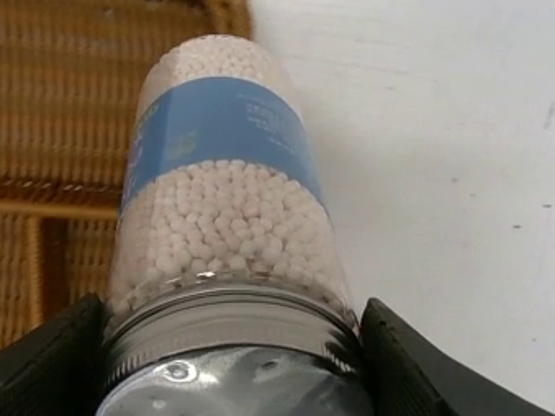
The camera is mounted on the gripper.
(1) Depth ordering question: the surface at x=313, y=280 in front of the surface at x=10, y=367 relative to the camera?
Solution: no
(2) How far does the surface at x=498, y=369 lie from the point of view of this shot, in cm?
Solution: 43.0 cm
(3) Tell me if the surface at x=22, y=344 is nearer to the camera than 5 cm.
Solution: no
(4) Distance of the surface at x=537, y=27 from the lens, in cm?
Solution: 36.6 cm
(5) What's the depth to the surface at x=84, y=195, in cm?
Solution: 33.6 cm
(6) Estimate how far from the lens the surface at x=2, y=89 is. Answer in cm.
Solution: 34.8 cm
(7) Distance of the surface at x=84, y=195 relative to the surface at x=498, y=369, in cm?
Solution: 29.2 cm
